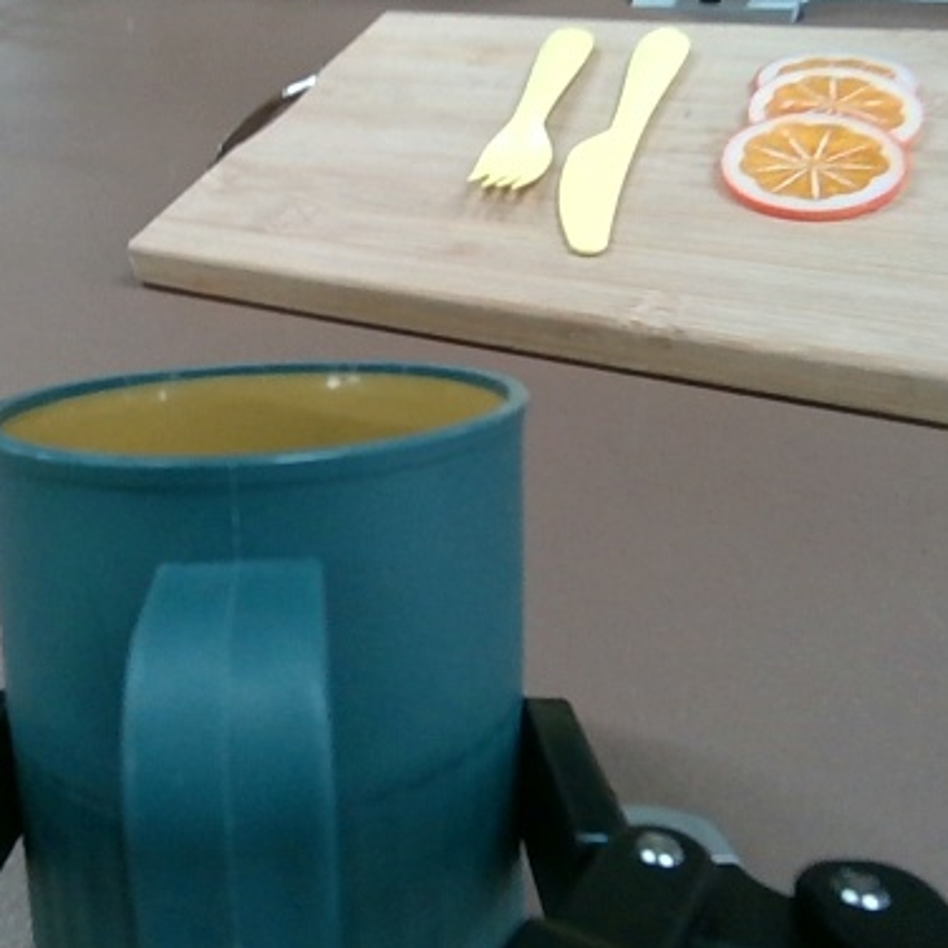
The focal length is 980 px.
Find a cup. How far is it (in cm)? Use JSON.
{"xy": [260, 560], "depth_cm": 10.5}
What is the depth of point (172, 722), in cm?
9.2
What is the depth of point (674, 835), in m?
0.110
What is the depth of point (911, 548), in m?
0.228
